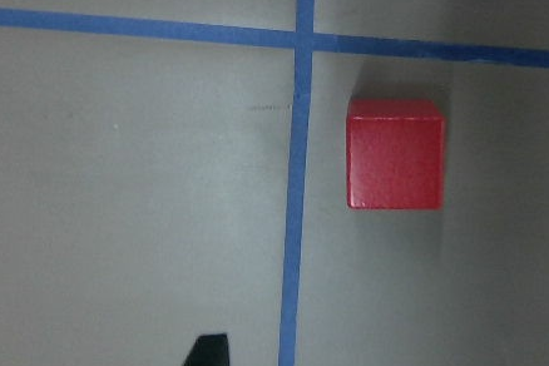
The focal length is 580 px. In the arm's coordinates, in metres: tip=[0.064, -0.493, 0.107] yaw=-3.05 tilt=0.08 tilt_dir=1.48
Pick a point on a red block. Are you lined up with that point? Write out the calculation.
Red block: at (394, 135)
Spot straight below the gripper: (385, 202)
Gap right in the image: about 0.003 m
Gap up in the image: about 0.039 m
Image right, in the arm's axes = (cos(yaw), sin(yaw)) = (cos(-3.05), sin(-3.05)) = (-0.996, -0.091)
Image up, in the arm's axes = (-sin(yaw), cos(yaw)) = (0.091, -0.996)
Move = gap right * image right + gap up * image up = 0.003 * (-0.996, -0.091) + 0.039 * (0.091, -0.996) = (0.001, -0.039) m
Goal = tip + move = (0.064, -0.493) + (0.001, -0.039) = (0.065, -0.532) m
Distance to move = sqrt(0.001^2 + (-0.039)^2) = 0.039 m
Lined up (within 0.02 m)? 0.039 >= 0.02, so no
